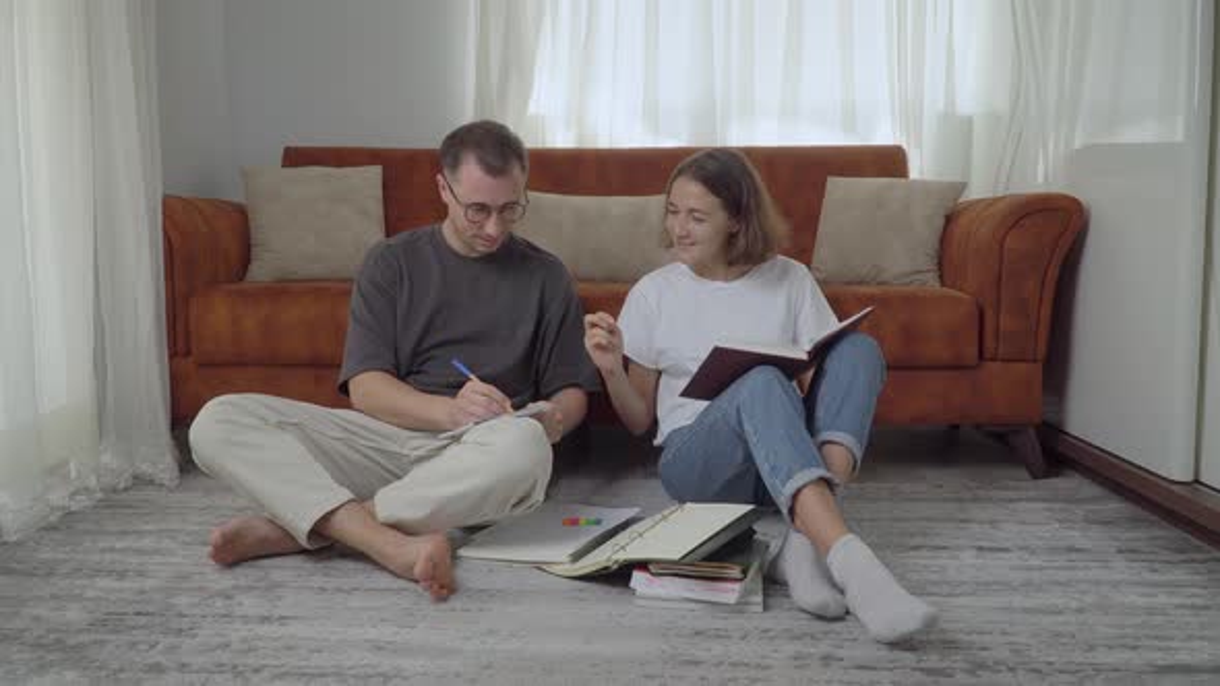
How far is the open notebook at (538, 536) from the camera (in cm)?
184.0
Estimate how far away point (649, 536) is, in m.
1.61
